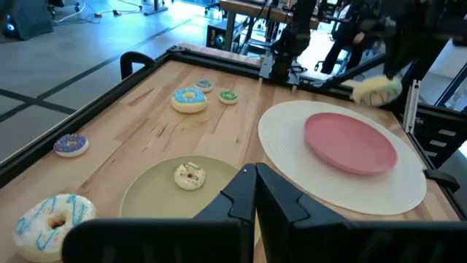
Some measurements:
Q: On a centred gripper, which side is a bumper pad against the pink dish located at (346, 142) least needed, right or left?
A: Left
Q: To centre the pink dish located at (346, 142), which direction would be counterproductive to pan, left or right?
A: Left
